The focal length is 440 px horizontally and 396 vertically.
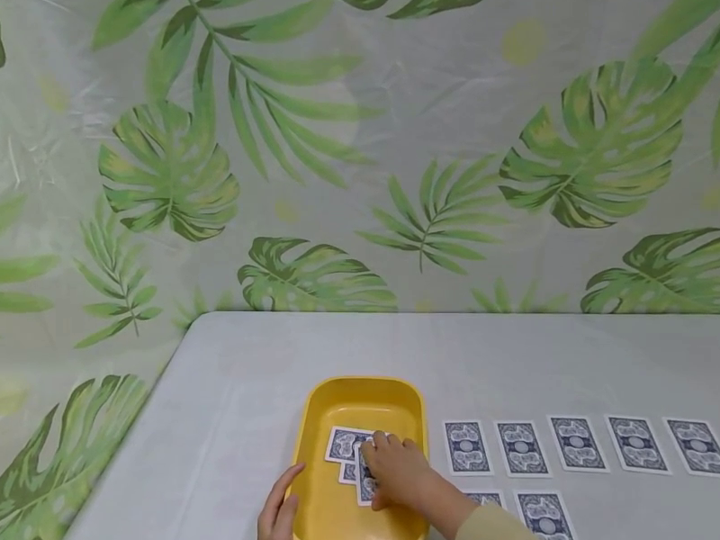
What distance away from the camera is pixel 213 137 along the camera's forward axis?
62.7 cm

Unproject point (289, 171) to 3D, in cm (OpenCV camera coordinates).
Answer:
(-10.8, -16.8, 65.8)

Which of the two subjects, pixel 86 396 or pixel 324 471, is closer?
pixel 86 396

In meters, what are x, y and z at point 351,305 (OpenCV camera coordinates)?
(-0.016, 0.076, 0.840)

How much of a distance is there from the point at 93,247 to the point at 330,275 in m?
0.381

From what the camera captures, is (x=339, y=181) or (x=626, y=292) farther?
(x=626, y=292)

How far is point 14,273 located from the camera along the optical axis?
409 millimetres

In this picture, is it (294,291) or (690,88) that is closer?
(690,88)

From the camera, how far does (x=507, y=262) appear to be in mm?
742

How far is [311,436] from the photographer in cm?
62.2

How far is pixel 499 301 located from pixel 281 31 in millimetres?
594

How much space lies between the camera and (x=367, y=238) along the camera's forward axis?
0.721m

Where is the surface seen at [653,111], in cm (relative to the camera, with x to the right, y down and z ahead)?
(36.5, -22.1, 55.8)

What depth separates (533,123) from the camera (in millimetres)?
584

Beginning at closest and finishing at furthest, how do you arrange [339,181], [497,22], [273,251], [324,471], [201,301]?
[497,22]
[324,471]
[339,181]
[273,251]
[201,301]

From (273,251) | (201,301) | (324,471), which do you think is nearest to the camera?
(324,471)

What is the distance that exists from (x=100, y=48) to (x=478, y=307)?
730 millimetres

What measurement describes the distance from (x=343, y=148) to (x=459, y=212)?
8.24 inches

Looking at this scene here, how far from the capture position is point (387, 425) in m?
0.636

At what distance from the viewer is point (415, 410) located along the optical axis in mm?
632

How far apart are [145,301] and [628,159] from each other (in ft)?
2.423

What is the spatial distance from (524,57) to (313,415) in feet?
1.956

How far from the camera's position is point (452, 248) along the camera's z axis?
0.725m
